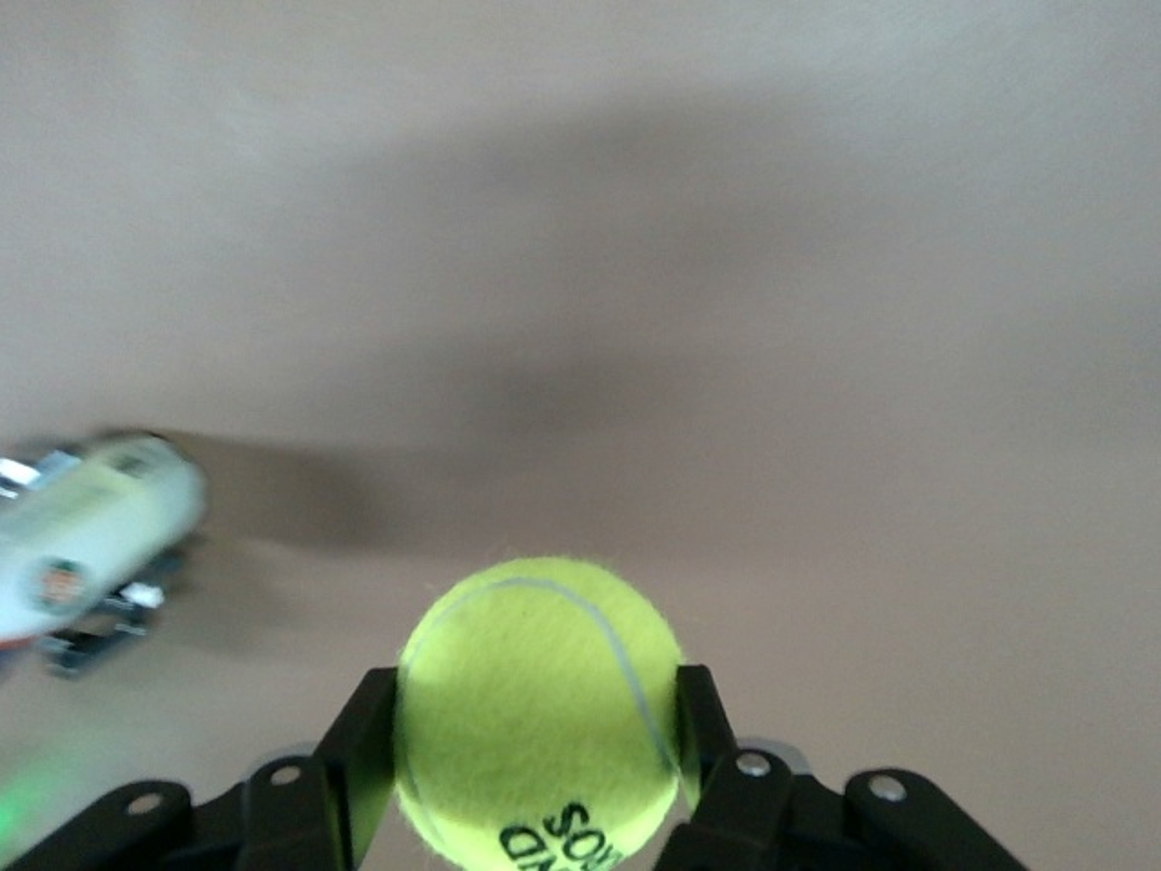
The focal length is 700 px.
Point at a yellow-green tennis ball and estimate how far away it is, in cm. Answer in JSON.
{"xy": [537, 706], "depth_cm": 12.6}
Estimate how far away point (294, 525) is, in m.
0.48
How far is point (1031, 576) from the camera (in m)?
0.36
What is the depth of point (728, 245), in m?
0.33
